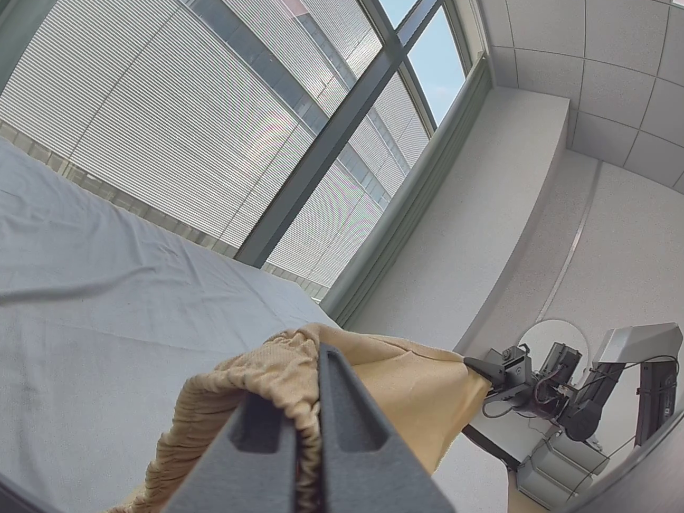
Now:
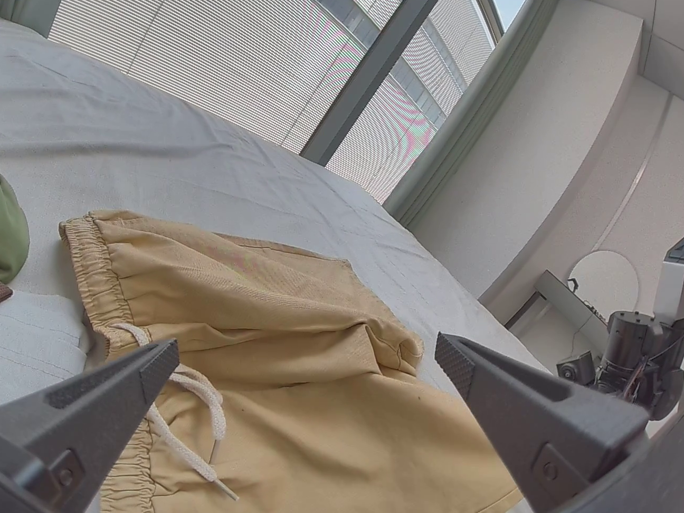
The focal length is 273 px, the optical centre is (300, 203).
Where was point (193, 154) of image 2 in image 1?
[109, 289]
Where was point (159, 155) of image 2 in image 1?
[72, 296]
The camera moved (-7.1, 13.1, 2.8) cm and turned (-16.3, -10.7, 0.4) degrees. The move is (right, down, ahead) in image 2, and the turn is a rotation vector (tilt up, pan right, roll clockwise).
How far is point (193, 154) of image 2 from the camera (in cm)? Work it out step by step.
Match in image 1: (109, 289)
Lens distortion: too large to triangulate
Depth ≈ 55.0 cm
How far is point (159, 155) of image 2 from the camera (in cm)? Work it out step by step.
Match in image 1: (72, 296)
Lens distortion: too large to triangulate
Depth ≈ 45.8 cm
